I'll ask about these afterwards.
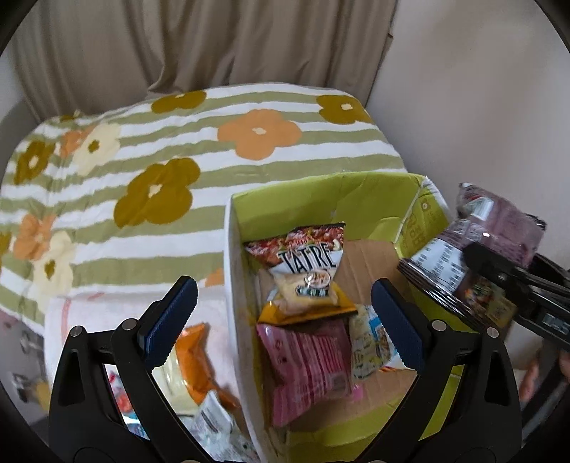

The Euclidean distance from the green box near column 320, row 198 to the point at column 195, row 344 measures two hundred twenty-six millimetres.
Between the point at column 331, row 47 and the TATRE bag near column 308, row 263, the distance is one thousand one hundred sixteen millimetres.
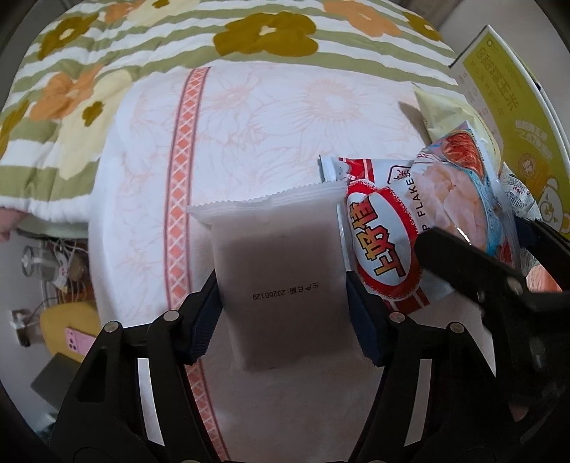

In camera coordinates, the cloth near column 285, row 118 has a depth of one hundred forty-nine millimetres.
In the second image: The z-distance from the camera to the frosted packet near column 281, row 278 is ninety-six millimetres.
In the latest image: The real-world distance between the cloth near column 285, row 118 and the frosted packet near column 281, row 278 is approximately one hundred fourteen millimetres.
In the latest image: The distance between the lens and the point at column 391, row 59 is four hundred fifty-five millimetres.
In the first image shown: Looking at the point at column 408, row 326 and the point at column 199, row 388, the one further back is the point at column 199, row 388.
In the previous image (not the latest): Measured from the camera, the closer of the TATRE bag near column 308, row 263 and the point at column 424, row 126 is the TATRE bag near column 308, row 263.
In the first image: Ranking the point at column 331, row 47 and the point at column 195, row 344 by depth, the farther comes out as the point at column 331, row 47.
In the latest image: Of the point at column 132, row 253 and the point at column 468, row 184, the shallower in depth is the point at column 468, row 184.
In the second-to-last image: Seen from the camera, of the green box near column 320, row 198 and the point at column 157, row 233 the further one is the point at column 157, row 233.
